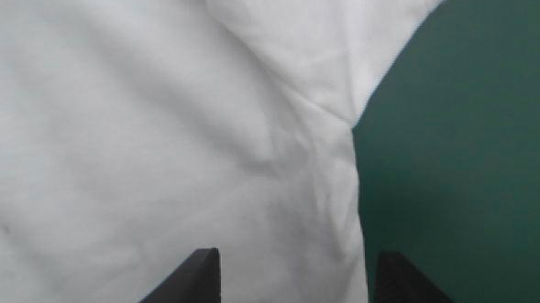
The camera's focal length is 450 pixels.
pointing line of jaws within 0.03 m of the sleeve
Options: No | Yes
No
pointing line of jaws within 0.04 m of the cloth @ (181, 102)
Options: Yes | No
No
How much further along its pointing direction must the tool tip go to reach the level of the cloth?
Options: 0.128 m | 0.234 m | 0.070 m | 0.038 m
0.038 m
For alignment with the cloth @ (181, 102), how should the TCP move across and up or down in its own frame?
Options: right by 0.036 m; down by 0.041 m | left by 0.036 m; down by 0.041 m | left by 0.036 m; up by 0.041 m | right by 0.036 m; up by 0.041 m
left by 0.036 m; up by 0.041 m
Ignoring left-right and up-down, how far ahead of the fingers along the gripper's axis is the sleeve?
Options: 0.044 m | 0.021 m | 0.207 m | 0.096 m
0.044 m
